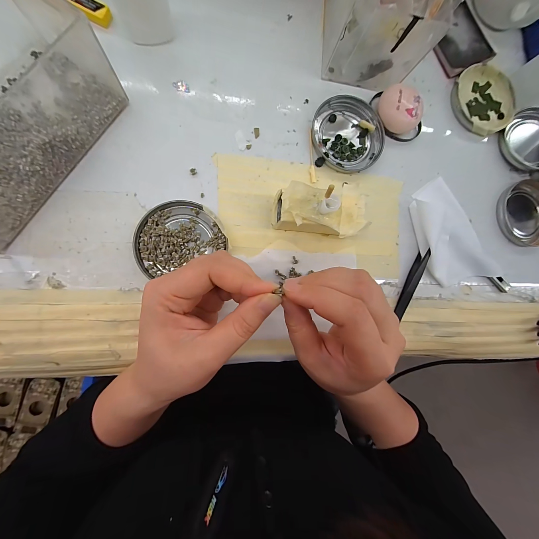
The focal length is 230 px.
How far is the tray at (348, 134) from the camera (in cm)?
24.4
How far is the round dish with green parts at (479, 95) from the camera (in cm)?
27.4
